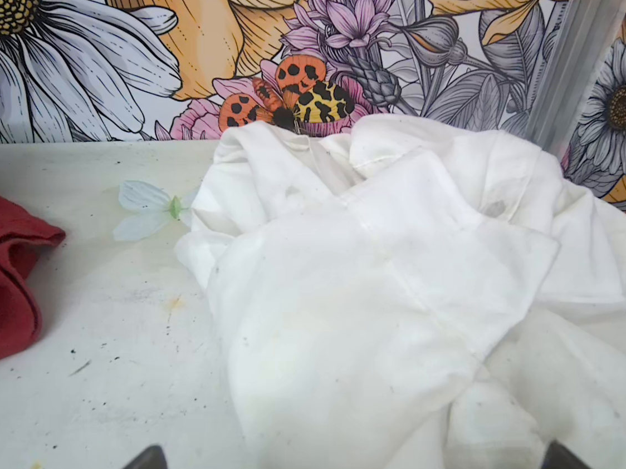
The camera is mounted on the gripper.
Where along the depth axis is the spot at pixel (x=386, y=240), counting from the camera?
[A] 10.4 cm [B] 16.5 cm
[B] 16.5 cm
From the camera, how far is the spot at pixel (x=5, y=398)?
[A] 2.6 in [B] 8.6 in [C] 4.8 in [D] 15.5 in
[B] 8.6 in
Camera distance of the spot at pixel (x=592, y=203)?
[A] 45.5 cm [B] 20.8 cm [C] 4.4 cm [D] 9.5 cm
[B] 20.8 cm
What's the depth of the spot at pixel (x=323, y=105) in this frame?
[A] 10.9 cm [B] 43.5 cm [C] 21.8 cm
[B] 43.5 cm
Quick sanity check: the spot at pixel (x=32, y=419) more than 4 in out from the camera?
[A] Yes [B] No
[A] Yes
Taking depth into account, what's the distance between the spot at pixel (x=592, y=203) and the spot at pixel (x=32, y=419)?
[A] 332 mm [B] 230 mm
[A] 332 mm
